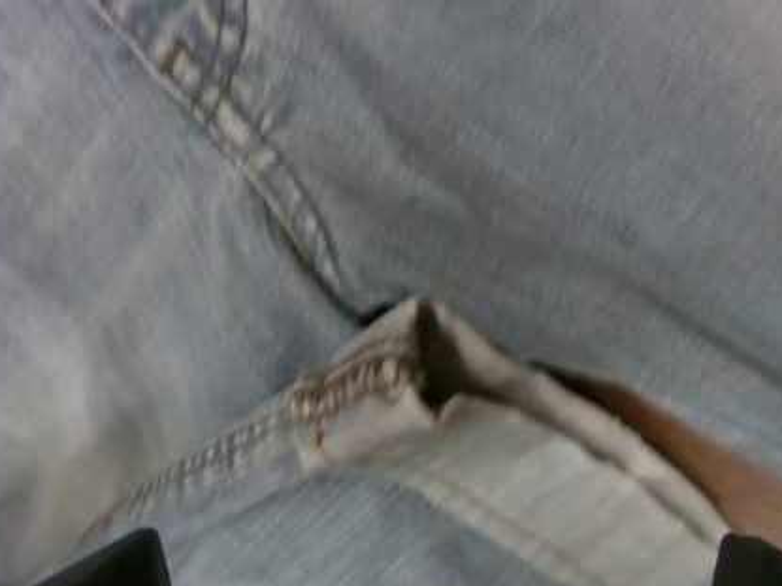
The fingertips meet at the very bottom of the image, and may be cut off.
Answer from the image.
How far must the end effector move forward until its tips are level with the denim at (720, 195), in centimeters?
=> 6.8 cm
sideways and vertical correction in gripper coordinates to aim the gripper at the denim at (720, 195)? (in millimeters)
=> 60 mm right, 43 mm up
